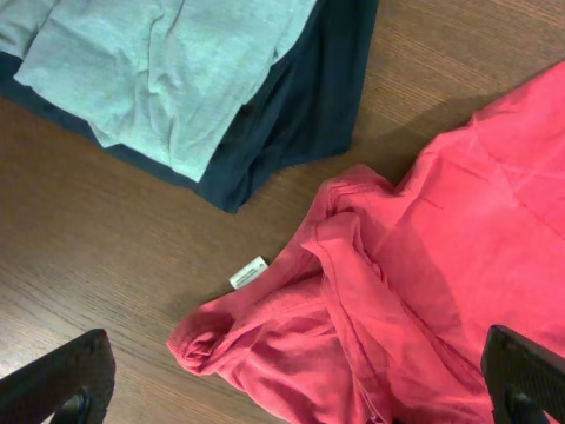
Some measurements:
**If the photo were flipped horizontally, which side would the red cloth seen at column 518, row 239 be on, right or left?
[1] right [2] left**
2

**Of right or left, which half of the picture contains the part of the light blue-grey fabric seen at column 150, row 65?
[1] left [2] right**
1

